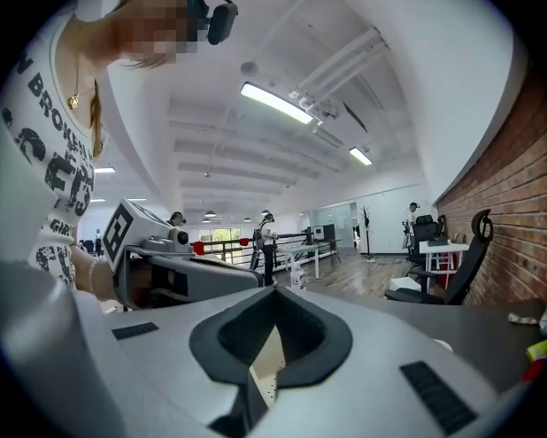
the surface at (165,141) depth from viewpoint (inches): 94.2
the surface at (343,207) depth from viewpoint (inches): 196.9
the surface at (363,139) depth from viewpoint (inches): 88.4
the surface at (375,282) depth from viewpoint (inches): 79.4
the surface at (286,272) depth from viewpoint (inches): 140.5
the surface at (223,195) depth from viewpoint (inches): 235.5
